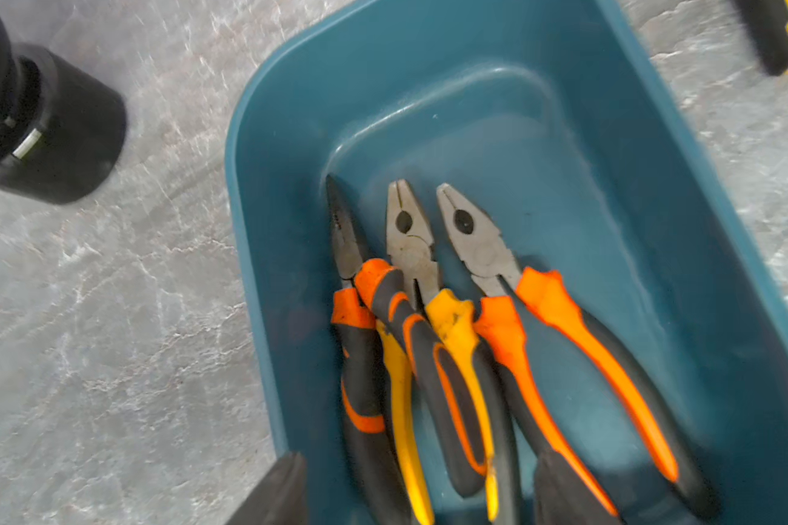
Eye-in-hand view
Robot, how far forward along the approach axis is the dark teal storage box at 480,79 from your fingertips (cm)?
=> 17.3 centimeters.
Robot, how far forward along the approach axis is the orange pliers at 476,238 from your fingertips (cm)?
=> 10.9 centimeters.
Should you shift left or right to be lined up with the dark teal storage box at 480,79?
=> Right.
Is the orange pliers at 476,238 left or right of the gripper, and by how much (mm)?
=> 30 millimeters to the right.
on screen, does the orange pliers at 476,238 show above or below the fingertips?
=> Above.
